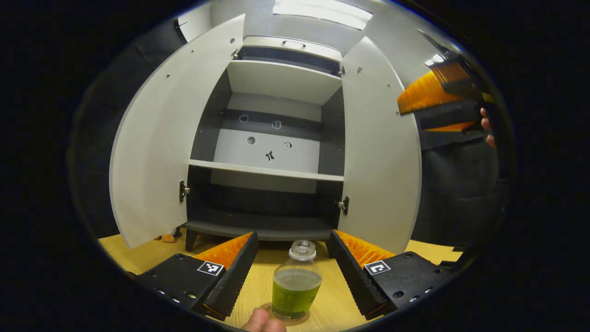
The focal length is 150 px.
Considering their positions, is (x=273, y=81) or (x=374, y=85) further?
(x=273, y=81)

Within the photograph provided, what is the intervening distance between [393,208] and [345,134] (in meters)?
0.314

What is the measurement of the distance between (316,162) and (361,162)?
34.6cm

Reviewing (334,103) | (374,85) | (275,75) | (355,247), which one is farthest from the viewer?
(334,103)

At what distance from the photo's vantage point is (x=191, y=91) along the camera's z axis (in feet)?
0.718

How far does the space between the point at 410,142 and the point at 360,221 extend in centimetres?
24.6

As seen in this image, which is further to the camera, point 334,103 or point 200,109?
point 334,103

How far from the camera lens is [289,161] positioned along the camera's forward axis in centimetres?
67.1

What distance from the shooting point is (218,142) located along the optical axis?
58.1 centimetres

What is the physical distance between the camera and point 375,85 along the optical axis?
30.0cm

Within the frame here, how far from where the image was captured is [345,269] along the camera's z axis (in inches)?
3.44

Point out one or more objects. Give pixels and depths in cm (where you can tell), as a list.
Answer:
- round coaster [287,318]
- wooden tabletop [322,305]
- cabinet [272,152]: 64.9 cm

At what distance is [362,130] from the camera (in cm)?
37.0

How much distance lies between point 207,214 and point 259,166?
0.319 meters

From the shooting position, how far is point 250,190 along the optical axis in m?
0.595

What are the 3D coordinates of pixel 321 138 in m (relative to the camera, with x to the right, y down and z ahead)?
(0.110, -0.161, 0.684)

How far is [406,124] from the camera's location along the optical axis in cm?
22.1

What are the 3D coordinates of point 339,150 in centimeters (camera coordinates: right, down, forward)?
(14.3, -7.4, 50.0)
